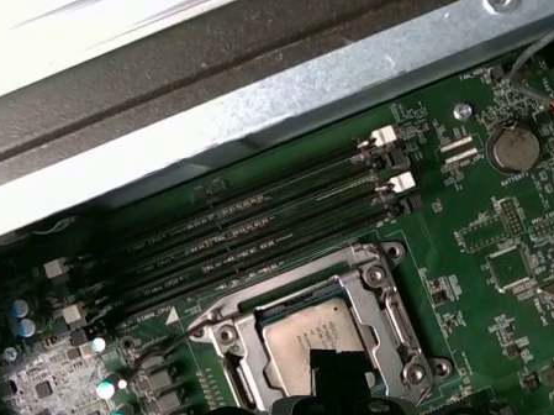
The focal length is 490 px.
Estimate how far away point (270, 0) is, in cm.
6.9
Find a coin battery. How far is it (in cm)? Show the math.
Location: (513, 148)
Endpoints: (496, 130), (532, 167)
Size in the image = √((532 - 496)² + (167 - 130)²) = 52 px
Real size ≈ 2.2 cm
Depth = focal length · real size / size in the image = 490 · 2.2 / 52 = 20.7 cm
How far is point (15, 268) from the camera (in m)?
0.219
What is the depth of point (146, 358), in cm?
21.5
